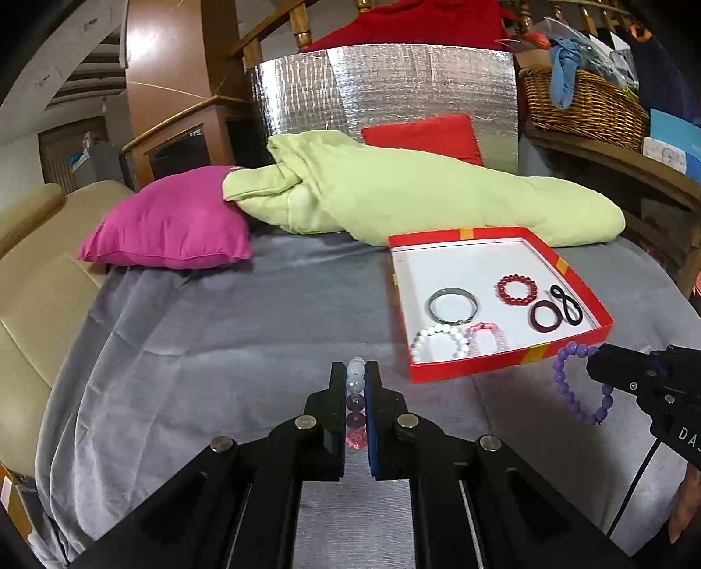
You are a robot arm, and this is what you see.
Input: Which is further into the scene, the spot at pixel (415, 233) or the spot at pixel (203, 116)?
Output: The spot at pixel (203, 116) sits farther back.
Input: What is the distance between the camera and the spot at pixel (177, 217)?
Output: I'd estimate 424 mm.
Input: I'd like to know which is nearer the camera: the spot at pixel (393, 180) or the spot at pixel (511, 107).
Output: The spot at pixel (393, 180) is closer.
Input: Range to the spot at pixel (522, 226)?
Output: Looks like 406 mm.
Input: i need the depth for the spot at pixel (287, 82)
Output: About 731 mm.
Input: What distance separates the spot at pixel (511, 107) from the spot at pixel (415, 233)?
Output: The distance is about 849 mm.
